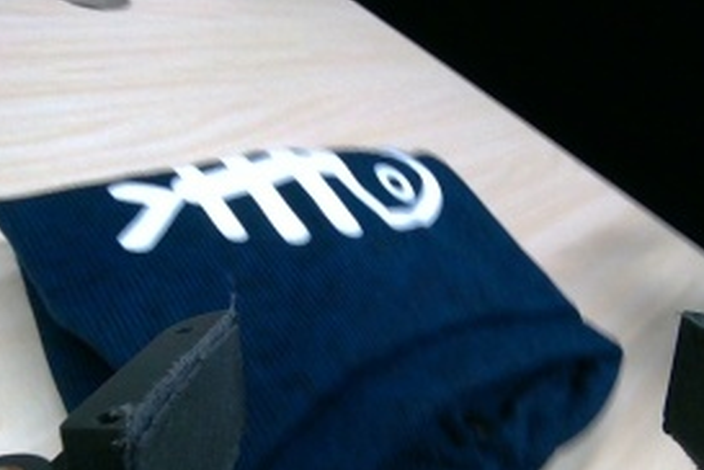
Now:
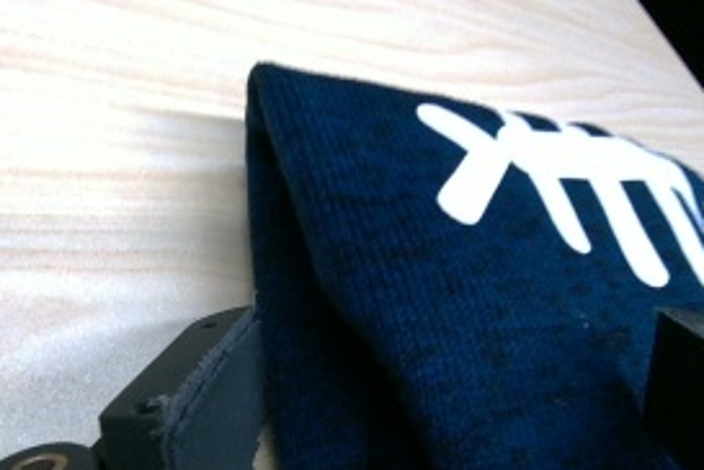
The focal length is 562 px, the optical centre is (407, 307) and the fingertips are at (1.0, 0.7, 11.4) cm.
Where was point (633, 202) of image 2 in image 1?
[283, 194]
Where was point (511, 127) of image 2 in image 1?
[185, 177]
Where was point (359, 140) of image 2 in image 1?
[65, 225]
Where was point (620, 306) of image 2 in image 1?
[269, 263]
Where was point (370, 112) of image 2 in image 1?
[73, 204]
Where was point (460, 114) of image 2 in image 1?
[143, 182]
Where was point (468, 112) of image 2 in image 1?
[151, 177]
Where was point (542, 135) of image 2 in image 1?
[210, 174]
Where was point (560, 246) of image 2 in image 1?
[223, 243]
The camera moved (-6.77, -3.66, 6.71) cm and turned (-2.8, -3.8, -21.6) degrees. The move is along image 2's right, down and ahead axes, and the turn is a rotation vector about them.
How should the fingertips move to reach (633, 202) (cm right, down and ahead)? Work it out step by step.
Same point in image 1: (283, 194)
Lens distortion: small
Corrected for the turn = (283, 194) rotated by (2.8, 3.8, 21.6) degrees = (375, 136)
Parallax in x = 375 - 633 = -258 px
Pixels from centre = 375 - 407 = -32 px
Depth = (focal length * move right - pixels from centre * move ahead) / parallax = (562 * (-6.77) - (-32) * 6.71) / (-258) = (-3804.74 - (-214.72)) / (-258) = -3590.02 / (-258) = 13.9 cm
Right of the camera = (x - centre x) * depth / focal length = (633 - 407) * 13.9 / 562 = 5.6 cm
Down from the camera = (y - centre y) * depth / focal length = (202 - 307) * 13.9 / 562 = -2.6 cm
Offset = (right, down, depth) - fingertips = (5.6, -2.6, 13.9) - (1.0, 0.7, 11.4) = (4.6, -3.3, 2.5) cm
Between the fingers? no
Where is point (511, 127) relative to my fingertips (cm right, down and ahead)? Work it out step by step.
Same point in image 1: (185, 177)
Lens distortion: small
Corrected for the turn = (185, 177) rotated by (2.8, 3.8, 21.6) degrees = (291, 85)
Parallax in x = 291 - 511 = -220 px
Pixels from centre = 291 - 407 = -116 px
Depth = (focal length * move right - pixels from centre * move ahead) / parallax = (562 * (-6.77) - (-116) * 6.71) / (-220) = (-3804.74 - (-778.36)) / (-220) = -3026.38 / (-220) = 13.8 cm
Right of the camera = (x - centre x) * depth / focal length = (511 - 407) * 13.8 / 562 = 2.6 cm
Down from the camera = (y - centre y) * depth / focal length = (127 - 307) * 13.8 / 562 = -4.4 cm
Offset = (right, down, depth) - fingertips = (2.6, -4.4, 13.8) - (1.0, 0.7, 11.4) = (1.6, -5.1, 2.4) cm
Between the fingers? no
